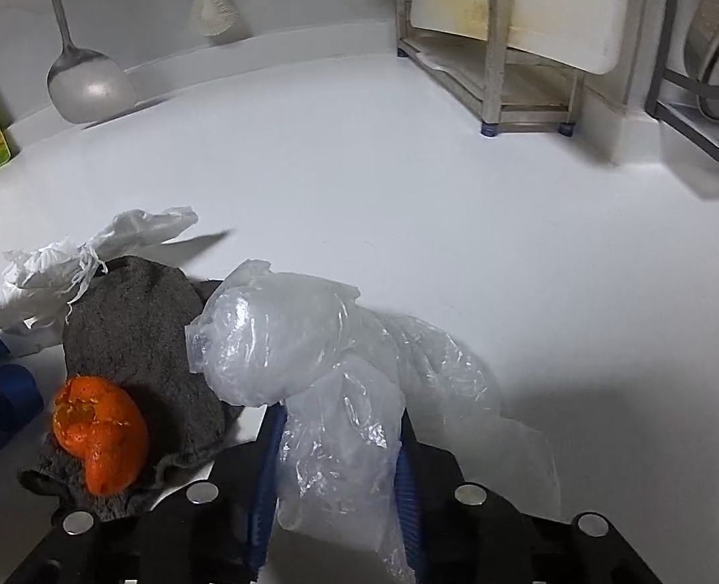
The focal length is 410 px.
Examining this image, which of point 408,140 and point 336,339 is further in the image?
point 408,140

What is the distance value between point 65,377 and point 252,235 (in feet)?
0.380

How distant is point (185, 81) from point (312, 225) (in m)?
0.319

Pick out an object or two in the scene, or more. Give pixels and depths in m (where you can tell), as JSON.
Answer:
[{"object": "orange peel", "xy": [101, 440], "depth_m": 0.100}, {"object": "metal rack", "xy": [473, 21], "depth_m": 0.243}, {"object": "crumpled grey cloth", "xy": [139, 328], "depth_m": 0.137}, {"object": "crumpled clear plastic bag", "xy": [306, 348]}]

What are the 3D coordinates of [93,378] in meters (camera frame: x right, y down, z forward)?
(-0.089, 0.028, 0.114)

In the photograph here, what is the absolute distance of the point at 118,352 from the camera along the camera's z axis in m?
0.132

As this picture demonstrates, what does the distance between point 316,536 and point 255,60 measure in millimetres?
447

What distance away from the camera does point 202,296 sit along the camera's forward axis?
15.1 centimetres

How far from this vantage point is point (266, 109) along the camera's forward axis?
316 mm

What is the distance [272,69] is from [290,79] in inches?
1.93

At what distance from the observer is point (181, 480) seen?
0.384 feet

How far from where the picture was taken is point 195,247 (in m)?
0.200

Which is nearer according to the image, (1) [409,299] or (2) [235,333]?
(2) [235,333]

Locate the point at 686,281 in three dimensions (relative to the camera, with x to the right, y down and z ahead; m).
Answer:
(0.180, -0.010, 0.172)

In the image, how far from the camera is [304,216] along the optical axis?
211mm

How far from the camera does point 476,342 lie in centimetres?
15.4

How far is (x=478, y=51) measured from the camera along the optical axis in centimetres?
29.8
